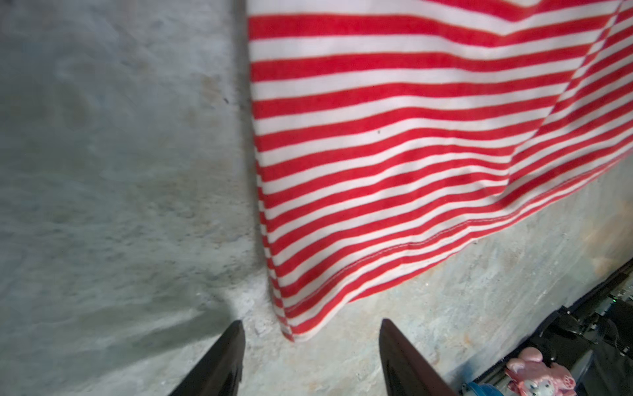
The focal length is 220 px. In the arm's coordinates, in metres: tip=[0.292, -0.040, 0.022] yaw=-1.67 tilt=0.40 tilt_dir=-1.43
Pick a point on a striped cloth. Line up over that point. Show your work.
Striped cloth: pixel (438, 114)
Spot straight below the gripper: (299, 308)
Offset right in the picture ≈ 0.065 m
Offset up in the picture ≈ 0.080 m
Picture right, in the arm's axes = (cos(yaw), sin(yaw)) = (cos(-1.67), sin(-1.67)) = (-0.099, -0.995)
Picture up, in the arm's axes = (-sin(yaw), cos(yaw)) = (0.995, -0.099)
Move = offset right × picture right + offset up × picture up = 0.065 × (-0.099, -0.995) + 0.080 × (0.995, -0.099) = (0.073, -0.073) m
Target = tip + move = (0.292, -0.040) + (0.073, -0.073) = (0.365, -0.113) m
Length of the move = √(0.073² + (-0.073)²) = 0.103 m
Lined up to begin with (within 0.02 m)? 0.103 ≥ 0.02, so no
